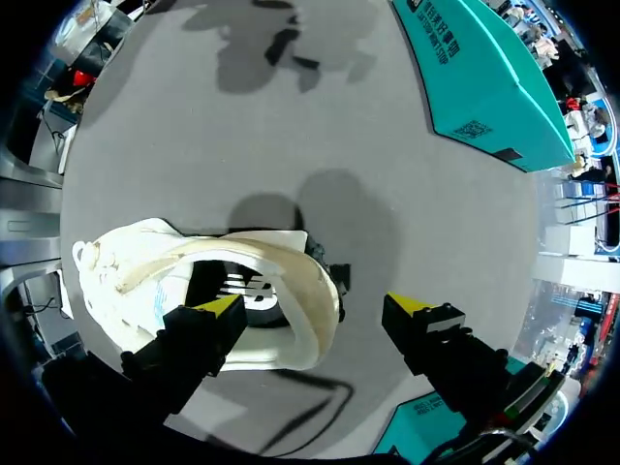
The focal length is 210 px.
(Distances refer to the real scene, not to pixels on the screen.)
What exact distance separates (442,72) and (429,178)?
0.15 meters

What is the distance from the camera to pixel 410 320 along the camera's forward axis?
2.93 inches

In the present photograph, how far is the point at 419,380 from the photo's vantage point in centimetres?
20.7

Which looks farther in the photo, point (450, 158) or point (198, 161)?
point (450, 158)

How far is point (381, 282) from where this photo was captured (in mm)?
201

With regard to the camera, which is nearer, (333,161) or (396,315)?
(396,315)

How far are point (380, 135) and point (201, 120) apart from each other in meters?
0.20

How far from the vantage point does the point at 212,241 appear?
0.364ft

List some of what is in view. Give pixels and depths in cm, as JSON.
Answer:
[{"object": "shoe", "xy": [184, 280], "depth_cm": 10.1}, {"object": "dark insole", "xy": [255, 291], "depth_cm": 14.9}]

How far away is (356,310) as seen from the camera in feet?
0.65

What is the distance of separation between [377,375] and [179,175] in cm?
33.1

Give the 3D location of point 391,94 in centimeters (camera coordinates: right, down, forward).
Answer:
(9.9, -16.1, 20.6)

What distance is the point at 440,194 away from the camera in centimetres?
21.0

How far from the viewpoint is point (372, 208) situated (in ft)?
0.66

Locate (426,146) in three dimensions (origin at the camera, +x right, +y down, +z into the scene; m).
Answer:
(0.139, -0.093, 0.209)

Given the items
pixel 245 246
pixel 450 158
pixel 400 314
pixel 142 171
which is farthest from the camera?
pixel 450 158

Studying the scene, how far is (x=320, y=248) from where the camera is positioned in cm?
19.2

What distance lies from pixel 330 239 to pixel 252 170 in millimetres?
101
